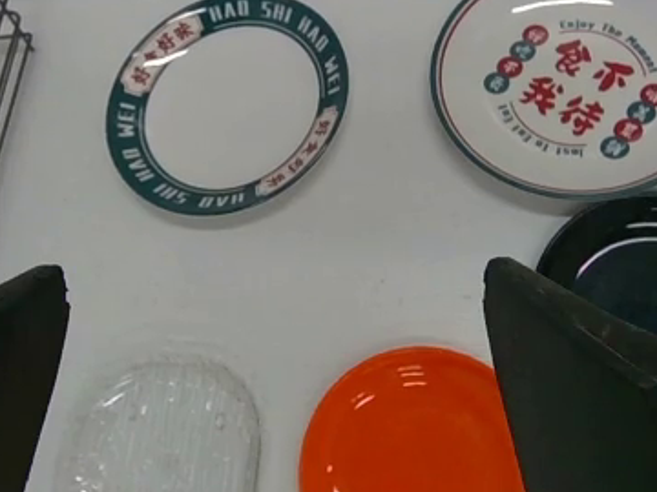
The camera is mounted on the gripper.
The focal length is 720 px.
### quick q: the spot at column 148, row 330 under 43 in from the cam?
Yes

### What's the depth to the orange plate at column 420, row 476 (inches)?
About 17.8 in

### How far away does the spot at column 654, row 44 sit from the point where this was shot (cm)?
About 50.7 cm

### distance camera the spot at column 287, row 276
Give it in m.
About 0.514 m

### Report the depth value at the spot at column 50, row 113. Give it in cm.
About 60.9 cm

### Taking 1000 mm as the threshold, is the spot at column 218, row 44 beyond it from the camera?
No

